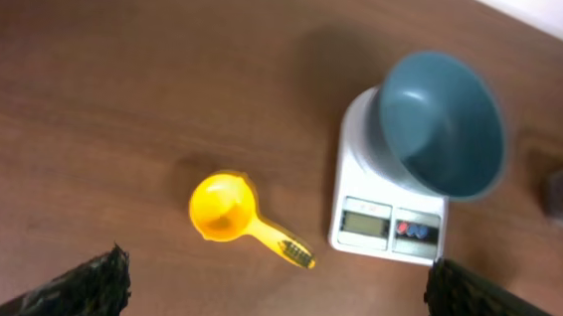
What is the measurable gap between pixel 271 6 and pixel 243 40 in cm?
7.1

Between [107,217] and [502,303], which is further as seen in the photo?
[107,217]

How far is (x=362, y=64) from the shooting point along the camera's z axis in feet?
1.52

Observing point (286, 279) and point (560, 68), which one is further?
point (560, 68)

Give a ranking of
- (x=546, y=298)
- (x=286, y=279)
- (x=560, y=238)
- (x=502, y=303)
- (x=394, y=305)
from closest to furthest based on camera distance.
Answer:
(x=502, y=303) < (x=286, y=279) < (x=394, y=305) < (x=546, y=298) < (x=560, y=238)

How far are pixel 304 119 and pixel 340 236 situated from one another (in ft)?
0.49

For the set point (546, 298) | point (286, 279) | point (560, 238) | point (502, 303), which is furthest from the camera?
point (560, 238)

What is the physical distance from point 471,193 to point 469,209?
13.8cm

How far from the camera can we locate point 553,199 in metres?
0.49

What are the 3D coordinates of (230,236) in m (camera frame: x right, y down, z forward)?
(-0.051, 0.077, 0.319)

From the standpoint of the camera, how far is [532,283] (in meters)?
0.46

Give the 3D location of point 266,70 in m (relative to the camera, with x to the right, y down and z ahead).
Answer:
(-0.020, -0.111, 0.410)

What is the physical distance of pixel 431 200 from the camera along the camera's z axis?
0.41 meters

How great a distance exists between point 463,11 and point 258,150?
18.35 inches

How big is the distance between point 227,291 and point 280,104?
223 millimetres

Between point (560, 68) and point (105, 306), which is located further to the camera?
point (560, 68)

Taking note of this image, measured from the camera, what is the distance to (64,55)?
33.8 centimetres

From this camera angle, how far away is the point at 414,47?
0.50 metres

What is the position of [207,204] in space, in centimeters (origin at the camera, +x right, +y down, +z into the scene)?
(-7.4, 4.6, 32.4)

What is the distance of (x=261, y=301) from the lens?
339mm

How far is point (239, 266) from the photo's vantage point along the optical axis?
0.34 m

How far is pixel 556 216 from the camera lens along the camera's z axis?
486 mm

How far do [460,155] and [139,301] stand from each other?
15.58 inches
